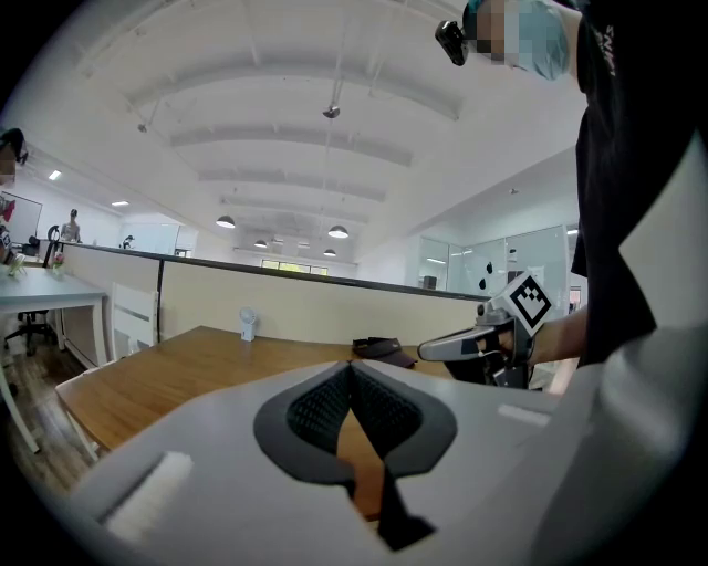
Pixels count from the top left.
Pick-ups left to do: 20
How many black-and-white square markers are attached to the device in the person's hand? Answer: One marker.
What is the depth value of the spot at pixel (197,281)? Reply in plain English. Answer: Close to 1.8 ft.
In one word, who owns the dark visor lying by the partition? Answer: Unknown.
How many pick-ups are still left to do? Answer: There are 20 pick-ups left to do.
The fan at (248,323) vs the spot at pixel (301,147): is the first one farther from the camera? Answer: no
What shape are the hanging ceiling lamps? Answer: The hanging lamps are dome-shaped.
